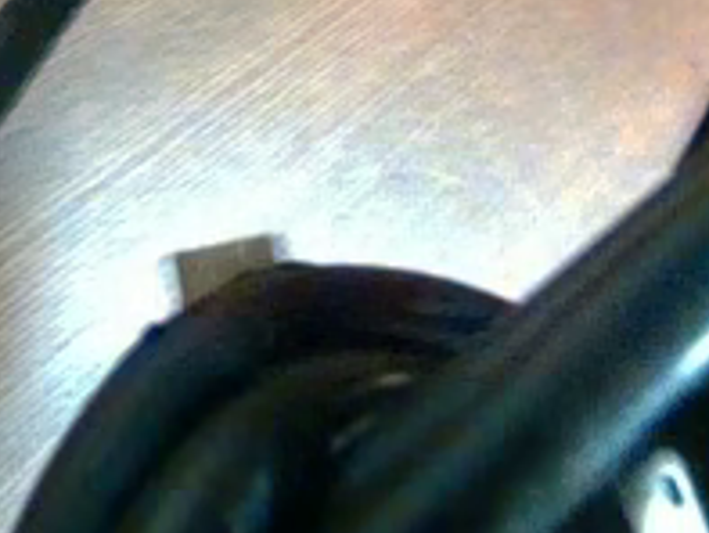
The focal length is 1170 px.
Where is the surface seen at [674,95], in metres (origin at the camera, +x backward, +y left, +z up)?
(-0.506, -0.122, 0.068)

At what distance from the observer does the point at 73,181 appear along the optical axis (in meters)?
0.280

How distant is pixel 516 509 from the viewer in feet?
0.223

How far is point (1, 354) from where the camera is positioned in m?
0.261

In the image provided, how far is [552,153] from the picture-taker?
43.7 cm

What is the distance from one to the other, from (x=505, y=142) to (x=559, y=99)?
0.039m

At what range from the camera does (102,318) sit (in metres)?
0.283

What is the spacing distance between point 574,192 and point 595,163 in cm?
1.9

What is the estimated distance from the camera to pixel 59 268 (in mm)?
274

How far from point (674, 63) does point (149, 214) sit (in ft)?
0.928

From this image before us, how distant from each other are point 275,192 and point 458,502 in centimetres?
26.9

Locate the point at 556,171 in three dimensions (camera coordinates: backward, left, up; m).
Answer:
(-0.438, -0.067, 0.034)

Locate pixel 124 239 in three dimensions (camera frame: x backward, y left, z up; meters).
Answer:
(-0.290, 0.057, 0.007)

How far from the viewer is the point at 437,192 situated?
387 mm

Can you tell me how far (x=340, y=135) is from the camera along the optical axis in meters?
0.355

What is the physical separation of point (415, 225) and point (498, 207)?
44 millimetres

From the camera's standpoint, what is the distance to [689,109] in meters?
0.512
